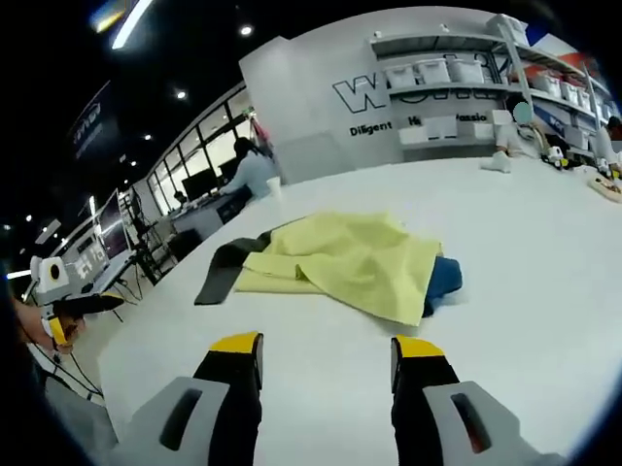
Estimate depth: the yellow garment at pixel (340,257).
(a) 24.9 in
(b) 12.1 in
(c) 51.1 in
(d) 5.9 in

b

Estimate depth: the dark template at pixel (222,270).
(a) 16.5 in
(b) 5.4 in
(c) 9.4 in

a

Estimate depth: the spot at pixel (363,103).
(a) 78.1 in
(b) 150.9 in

a

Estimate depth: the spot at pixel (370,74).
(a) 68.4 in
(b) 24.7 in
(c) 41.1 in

a

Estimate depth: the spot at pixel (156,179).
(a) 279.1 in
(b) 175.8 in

b

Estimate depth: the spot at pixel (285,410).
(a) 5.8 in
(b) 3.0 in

a

